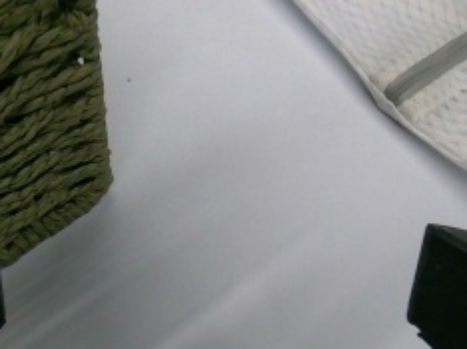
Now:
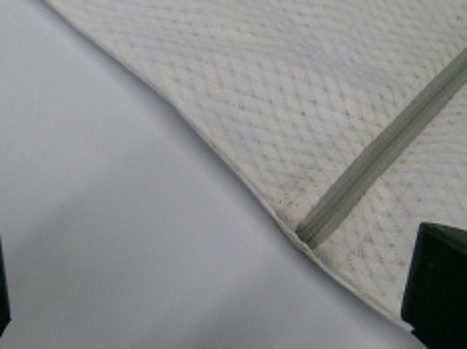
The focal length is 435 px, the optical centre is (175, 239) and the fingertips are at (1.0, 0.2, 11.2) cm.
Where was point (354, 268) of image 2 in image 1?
[431, 123]
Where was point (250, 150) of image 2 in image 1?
[350, 30]
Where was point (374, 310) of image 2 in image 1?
[445, 157]
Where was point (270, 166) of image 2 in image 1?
[366, 44]
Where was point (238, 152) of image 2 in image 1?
[340, 30]
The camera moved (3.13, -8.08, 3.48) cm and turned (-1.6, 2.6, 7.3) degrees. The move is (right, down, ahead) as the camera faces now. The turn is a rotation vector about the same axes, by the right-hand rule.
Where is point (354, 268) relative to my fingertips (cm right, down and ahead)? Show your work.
Match in image 1: (431, 123)
Lens distortion: small
With the camera's turn undone = (431, 123) rotated by (1.6, -2.6, -7.3) degrees = (390, 83)
Parallax in y = 83 − 268 = -185 px
Pixels from centre = 83 − 239 = -156 px
Depth = (focal length × move down − pixels from centre × move ahead) / parallax = (435 × (-8.08) − (-156) × 3.48) / (-185) = (-3514.8 − (-542.88)) / (-185) = -2971.92 / (-185) = 16.1 cm
Right of the camera = (x − centre x) × depth / focal length = (354 − 175) × 16.1 / 435 = 6.6 cm
Down from the camera = (y − centre y) × depth / focal length = (268 − 239) × 16.1 / 435 = 1.1 cm
From the fingertips = (right, down, depth) − fingertips = (6.6, 1.1, 16.1) − (1.0, 0.2, 11.2) = (5.6, 0.9, 4.9) cm
If I closed now, would that point be between the fingertips? no
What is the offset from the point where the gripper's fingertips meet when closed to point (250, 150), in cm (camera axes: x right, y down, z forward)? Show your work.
Match in image 1: (350, 30)
Lens distortion: small
With the camera's turn undone = (350, 30) rotated by (1.6, -2.6, -7.3) degrees = (301, -1)
Parallax in y = -1 − 150 = -151 px
Pixels from centre = -1 − 239 = -240 px
Depth = (focal length × move down − pixels from centre × move ahead) / parallax = (435 × (-8.08) − (-240) × 3.48) / (-151) = (-3514.8 − (-835.2)) / (-151) = -2679.6 / (-151) = 17.7 cm
Right of the camera = (x − centre x) × depth / focal length = (250 − 175) × 17.7 / 435 = 3.1 cm
Down from the camera = (y − centre y) × depth / focal length = (150 − 239) × 17.7 / 435 = -3.6 cm
From the fingertips = (right, down, depth) − fingertips = (3.1, -3.6, 17.7) − (1.0, 0.2, 11.2) = (2.1, -3.8, 6.5) cm
If I closed now, would that point be between the fingertips? no
